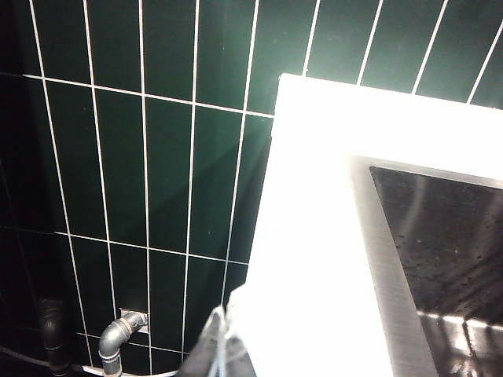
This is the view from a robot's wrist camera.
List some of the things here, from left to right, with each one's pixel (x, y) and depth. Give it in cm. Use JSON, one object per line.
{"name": "silver metal pipe", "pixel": [119, 331], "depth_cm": 74.2}
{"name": "stainless steel sink", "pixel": [447, 234], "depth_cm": 43.6}

